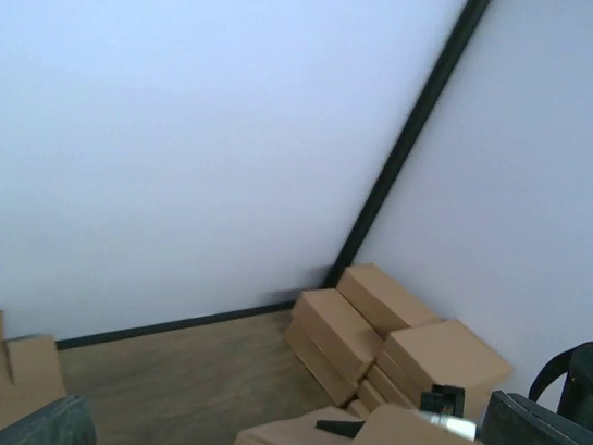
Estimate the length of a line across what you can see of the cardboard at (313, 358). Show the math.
True span: about 18.0 cm
Edge pixels: (288, 329), (349, 400)
Span in pixels = sqrt((349 - 288)^2 + (400 - 329)^2) = 94 px
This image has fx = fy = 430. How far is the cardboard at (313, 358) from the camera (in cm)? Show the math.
Depth = focal length * true span / span in pixels = 430 * 18.0 / 94 = 82.3 cm
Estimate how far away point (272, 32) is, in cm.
57.2
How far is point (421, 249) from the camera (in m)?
0.88
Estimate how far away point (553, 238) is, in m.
0.69
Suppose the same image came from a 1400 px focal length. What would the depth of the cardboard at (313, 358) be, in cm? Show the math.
Depth = focal length * true span / span in pixels = 1400 * 18.0 / 94 = 268.1 cm
